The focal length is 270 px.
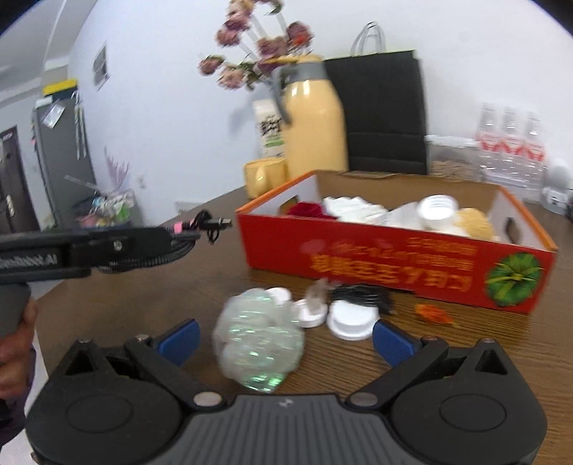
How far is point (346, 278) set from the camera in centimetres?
26.1

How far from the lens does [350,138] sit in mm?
599

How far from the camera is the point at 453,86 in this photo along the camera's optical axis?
46.3 cm

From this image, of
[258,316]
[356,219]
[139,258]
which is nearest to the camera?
[139,258]

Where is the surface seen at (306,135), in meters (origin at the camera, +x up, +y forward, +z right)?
(0.254, 0.509, 0.038)

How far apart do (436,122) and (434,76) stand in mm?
126

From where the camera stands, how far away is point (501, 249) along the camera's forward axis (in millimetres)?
168

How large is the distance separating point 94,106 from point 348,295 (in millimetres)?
2527

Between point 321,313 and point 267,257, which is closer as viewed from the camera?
point 321,313

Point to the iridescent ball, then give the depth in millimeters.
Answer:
(258,343), 156 millimeters

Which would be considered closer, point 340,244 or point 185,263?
point 340,244

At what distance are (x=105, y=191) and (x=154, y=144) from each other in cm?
113.4

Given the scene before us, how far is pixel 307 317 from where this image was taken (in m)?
0.222

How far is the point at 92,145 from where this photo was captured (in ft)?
5.992

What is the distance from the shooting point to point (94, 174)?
80.54 inches

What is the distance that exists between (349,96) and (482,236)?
483 millimetres

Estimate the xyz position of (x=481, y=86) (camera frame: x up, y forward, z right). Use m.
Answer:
(0.421, 0.414, 0.474)

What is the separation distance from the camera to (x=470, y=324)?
0.623 ft
